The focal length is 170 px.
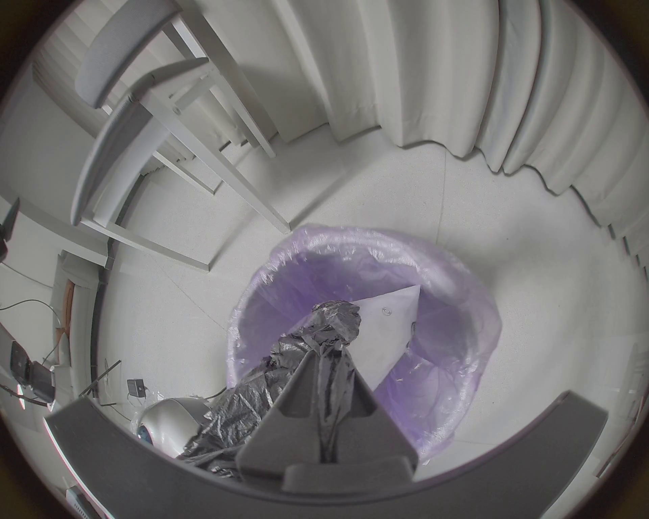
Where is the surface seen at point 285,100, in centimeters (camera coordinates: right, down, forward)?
(-12.9, -52.8, 44.9)

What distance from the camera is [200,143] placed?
0.20 m

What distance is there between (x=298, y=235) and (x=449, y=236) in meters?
0.36

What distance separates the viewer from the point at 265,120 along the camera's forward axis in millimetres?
537

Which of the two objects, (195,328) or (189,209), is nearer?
(195,328)

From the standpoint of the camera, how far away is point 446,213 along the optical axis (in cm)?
36.1

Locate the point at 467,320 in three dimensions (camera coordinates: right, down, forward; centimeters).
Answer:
(11.0, 4.6, 10.6)

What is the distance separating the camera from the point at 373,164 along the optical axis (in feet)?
1.53

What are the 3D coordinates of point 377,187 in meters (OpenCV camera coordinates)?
(0.142, -0.193, 0.438)

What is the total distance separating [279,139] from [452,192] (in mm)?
681

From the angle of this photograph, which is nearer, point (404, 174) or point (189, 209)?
point (404, 174)

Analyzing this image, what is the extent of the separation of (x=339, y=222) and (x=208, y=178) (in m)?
0.78

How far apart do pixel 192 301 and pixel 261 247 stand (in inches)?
13.56

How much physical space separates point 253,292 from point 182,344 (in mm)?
615

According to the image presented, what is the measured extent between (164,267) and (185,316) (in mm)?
350

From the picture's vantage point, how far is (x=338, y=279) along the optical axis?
0.19 metres

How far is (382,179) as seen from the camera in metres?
0.44

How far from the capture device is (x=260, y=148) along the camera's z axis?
677 mm

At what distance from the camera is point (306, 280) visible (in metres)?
0.19

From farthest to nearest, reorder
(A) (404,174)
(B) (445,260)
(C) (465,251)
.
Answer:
(A) (404,174) → (C) (465,251) → (B) (445,260)

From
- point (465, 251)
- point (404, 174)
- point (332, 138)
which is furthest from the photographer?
point (332, 138)

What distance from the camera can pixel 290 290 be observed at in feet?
0.61

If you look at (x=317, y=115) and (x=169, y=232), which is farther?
(x=169, y=232)
